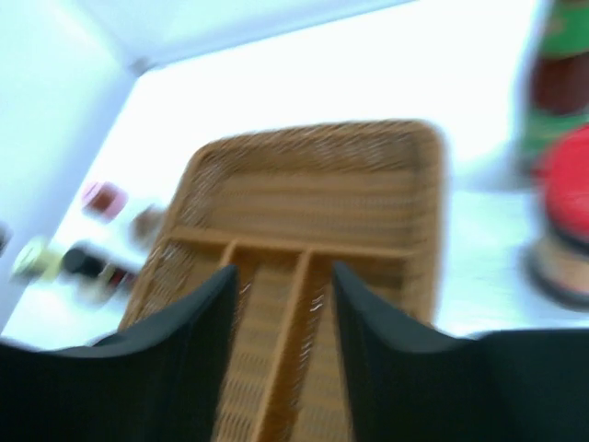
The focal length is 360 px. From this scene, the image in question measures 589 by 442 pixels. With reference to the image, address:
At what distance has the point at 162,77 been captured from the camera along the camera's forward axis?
27.81 inches

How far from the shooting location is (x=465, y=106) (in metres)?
0.369

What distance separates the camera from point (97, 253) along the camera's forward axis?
1.302ft

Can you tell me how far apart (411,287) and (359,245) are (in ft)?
0.320

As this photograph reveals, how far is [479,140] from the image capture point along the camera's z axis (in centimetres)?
34.4

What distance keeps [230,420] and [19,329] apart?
438 mm

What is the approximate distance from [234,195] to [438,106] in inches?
10.02

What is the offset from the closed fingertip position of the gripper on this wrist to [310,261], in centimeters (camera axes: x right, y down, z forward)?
(1.7, 1.2, 15.9)

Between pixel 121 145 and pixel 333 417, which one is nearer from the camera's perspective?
pixel 333 417

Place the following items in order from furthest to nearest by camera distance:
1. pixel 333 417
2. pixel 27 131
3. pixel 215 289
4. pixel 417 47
pixel 27 131
pixel 417 47
pixel 333 417
pixel 215 289

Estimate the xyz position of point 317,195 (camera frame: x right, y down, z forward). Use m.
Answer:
(0.024, -0.031, 0.391)

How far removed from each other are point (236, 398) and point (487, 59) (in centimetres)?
42.6

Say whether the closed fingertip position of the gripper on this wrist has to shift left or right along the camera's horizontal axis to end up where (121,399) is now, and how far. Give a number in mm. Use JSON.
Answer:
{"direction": "left", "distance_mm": 22}

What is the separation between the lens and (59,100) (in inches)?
27.50

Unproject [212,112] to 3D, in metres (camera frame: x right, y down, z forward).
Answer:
(-0.133, -0.176, 0.572)

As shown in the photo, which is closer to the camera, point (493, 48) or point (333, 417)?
point (333, 417)

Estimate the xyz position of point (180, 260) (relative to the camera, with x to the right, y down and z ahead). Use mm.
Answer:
(-132, 41, 416)

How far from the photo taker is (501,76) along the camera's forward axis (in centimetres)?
36.4

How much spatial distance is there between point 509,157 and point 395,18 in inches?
10.54

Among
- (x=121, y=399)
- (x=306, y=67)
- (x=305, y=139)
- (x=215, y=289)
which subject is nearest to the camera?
(x=121, y=399)

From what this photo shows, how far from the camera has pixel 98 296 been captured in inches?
19.74

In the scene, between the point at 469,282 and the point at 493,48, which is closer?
the point at 469,282

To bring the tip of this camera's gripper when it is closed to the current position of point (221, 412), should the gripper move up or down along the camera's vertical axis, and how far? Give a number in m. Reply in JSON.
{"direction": "down", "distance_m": 0.037}

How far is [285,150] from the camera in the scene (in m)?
0.392

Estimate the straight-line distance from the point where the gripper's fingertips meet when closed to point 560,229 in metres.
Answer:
0.133

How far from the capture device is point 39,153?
0.671 meters

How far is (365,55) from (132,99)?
496 millimetres
